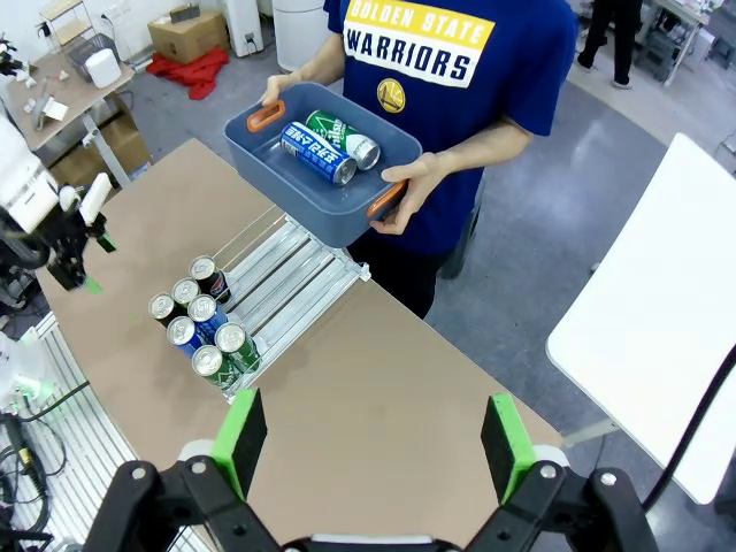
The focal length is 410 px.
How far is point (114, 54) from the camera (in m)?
1.50
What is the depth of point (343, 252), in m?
0.87
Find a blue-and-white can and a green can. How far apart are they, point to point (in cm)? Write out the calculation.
Blue-and-white can: pixel (303, 143), depth ≈ 63.2 cm
Green can: pixel (340, 135), depth ≈ 64.5 cm
Gap across the image ≈ 6.3 cm
Depth gap = 64.5 - 63.2 = 1.3 cm
Distance = √(gap across the image² + depth gap²) = √(6.3² + 1.3²) = 6.4 cm
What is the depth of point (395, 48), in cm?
60.3
